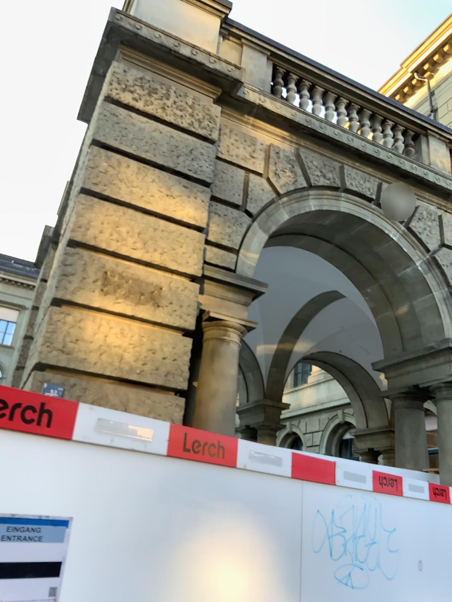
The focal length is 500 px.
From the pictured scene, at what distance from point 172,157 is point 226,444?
9.86 ft

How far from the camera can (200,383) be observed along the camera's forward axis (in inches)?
172

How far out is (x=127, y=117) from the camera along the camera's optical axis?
4.66m

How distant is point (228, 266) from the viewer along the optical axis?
16.1ft

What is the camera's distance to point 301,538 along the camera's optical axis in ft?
9.68

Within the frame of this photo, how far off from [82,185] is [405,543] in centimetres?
386

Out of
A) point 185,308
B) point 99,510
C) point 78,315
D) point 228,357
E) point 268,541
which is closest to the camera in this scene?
point 99,510

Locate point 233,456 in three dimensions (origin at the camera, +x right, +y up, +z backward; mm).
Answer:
(42, -852, -2660)

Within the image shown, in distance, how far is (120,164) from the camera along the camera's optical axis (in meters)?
4.48

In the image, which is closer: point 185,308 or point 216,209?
point 185,308

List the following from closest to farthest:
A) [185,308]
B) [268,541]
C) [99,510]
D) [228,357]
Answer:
[99,510] → [268,541] → [185,308] → [228,357]

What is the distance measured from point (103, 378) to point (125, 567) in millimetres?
1823

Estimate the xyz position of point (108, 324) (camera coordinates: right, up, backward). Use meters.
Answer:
(-0.91, -0.23, -3.95)

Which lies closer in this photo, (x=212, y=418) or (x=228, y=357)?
(x=212, y=418)

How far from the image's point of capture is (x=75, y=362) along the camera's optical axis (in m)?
3.70

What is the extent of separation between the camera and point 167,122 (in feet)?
16.0

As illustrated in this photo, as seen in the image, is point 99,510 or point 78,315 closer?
point 99,510

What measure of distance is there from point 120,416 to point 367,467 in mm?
2127

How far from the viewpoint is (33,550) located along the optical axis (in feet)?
5.88

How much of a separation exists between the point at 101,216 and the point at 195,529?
2.71 metres

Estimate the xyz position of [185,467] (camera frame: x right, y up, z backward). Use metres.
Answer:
(-0.19, -0.83, -2.42)

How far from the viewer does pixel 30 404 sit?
1.88 m

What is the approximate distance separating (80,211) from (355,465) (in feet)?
9.51
